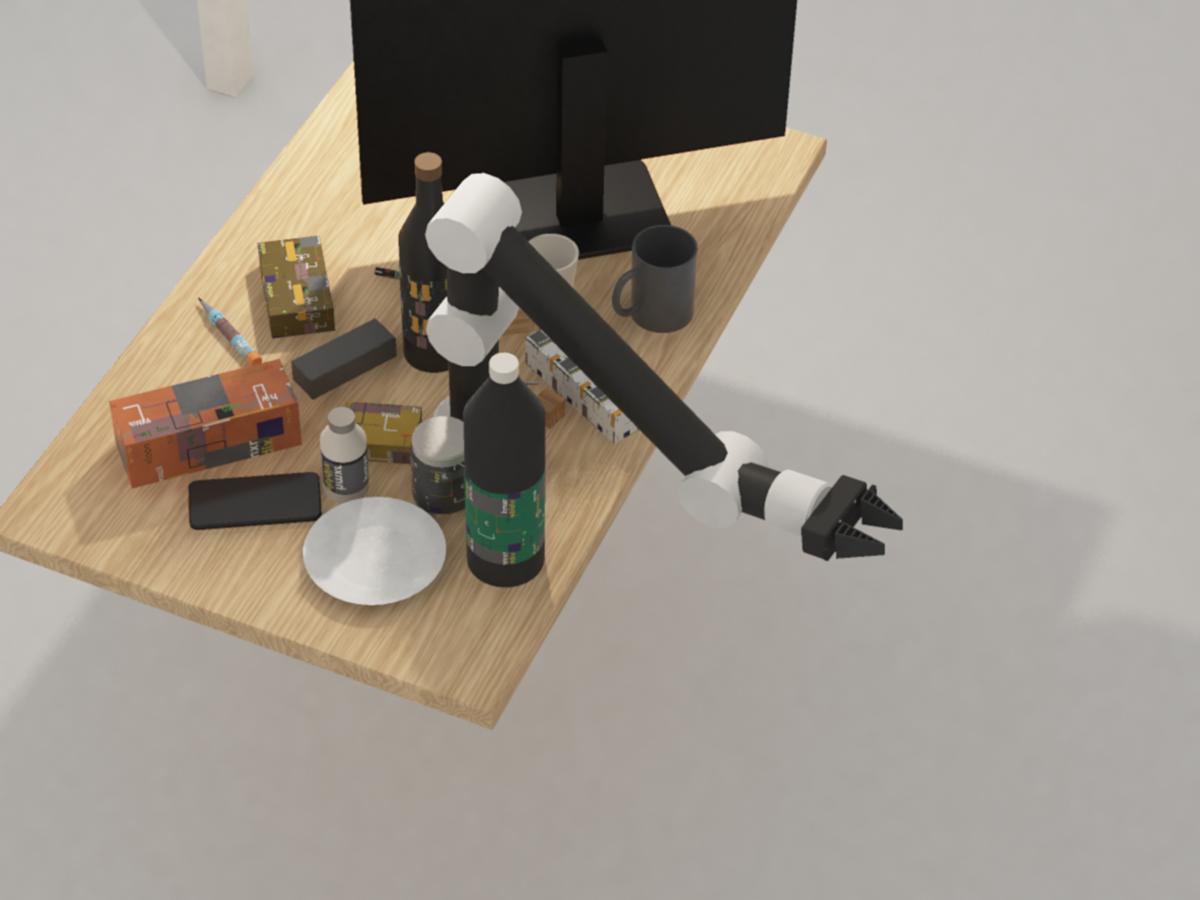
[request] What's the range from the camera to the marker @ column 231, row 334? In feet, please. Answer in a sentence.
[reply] It's 10.8 ft away.
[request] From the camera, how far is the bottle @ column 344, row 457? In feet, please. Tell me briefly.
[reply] Somewhere near 10.1 ft.
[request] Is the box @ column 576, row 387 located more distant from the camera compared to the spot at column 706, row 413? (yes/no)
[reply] No.
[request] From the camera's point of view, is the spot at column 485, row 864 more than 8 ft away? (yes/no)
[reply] Yes.
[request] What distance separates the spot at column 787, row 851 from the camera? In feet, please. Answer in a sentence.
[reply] Its depth is about 11.8 ft.
